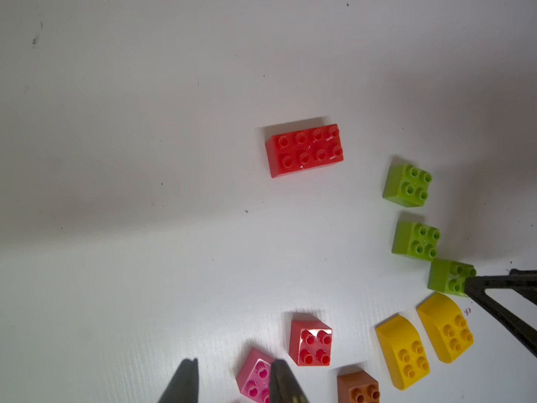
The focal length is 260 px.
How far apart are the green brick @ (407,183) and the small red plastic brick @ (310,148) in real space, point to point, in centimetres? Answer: ~10cm
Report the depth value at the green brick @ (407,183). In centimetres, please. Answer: ~24cm
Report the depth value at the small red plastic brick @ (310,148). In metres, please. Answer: ~0.23m
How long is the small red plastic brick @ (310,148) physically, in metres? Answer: ~0.07m
